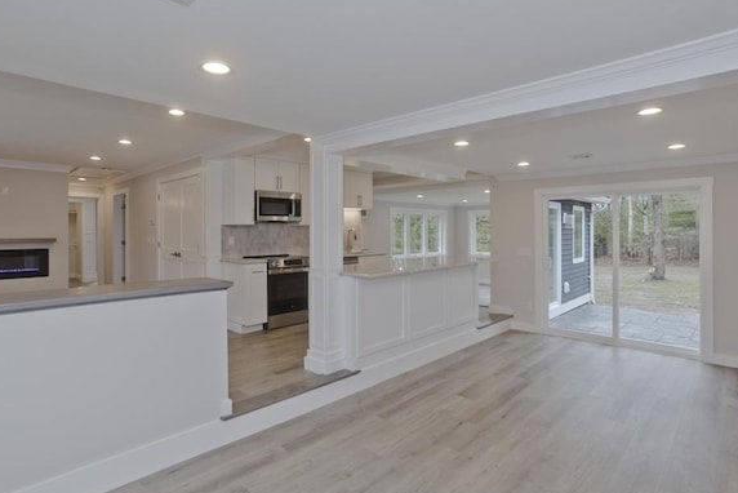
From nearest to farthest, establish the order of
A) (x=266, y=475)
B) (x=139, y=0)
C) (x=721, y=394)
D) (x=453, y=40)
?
(x=139, y=0) < (x=453, y=40) < (x=266, y=475) < (x=721, y=394)

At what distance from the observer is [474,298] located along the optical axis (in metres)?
5.53

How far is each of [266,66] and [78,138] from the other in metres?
3.22

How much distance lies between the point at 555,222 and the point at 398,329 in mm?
3206

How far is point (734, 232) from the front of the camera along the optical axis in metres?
4.63

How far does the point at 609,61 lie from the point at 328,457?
108 inches

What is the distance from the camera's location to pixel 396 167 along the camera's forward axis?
15.3ft

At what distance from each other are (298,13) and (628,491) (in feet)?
9.72

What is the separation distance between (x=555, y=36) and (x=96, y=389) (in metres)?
2.93

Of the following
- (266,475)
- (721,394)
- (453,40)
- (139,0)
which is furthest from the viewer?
(721,394)

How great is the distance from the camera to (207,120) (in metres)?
3.65

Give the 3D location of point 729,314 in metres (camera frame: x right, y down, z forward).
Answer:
(3.89, 0.73, 4.67)

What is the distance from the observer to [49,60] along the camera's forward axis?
200 cm

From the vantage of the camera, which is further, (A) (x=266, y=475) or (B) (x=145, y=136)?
(B) (x=145, y=136)

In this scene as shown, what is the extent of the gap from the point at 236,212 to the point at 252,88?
113 inches

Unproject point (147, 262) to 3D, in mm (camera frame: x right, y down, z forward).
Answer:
(-3489, 253, 6463)

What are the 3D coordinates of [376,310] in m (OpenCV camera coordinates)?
(0.06, 0.61, 4.05)

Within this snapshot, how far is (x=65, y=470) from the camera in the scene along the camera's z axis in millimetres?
2172

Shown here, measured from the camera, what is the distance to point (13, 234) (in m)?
5.59

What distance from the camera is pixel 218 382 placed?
2.80 meters

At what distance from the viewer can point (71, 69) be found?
2.11 metres

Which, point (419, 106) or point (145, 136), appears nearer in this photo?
point (419, 106)
